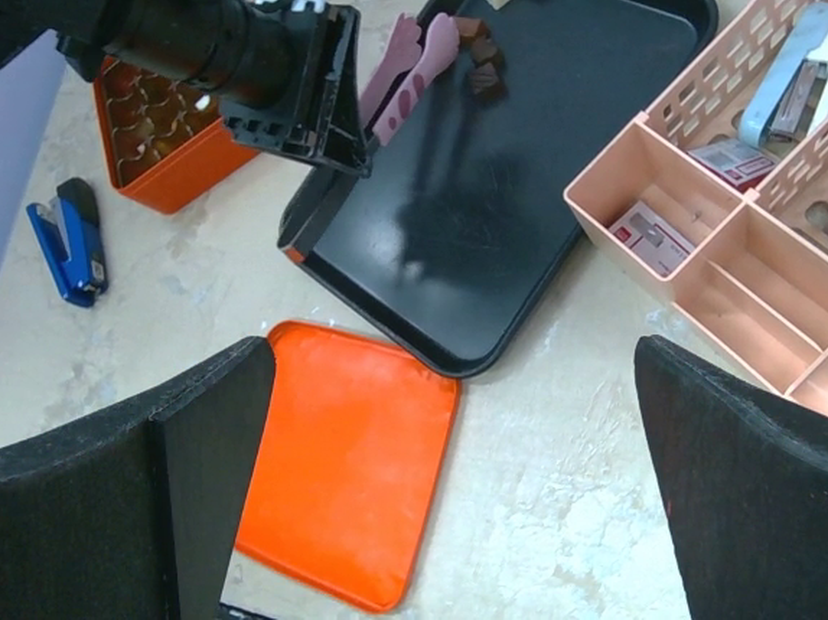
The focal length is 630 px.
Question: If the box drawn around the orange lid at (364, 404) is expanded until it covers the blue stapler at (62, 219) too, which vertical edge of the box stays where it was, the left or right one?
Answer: right

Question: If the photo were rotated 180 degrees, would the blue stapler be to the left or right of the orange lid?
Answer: right

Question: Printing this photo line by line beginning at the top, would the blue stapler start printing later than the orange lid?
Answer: no

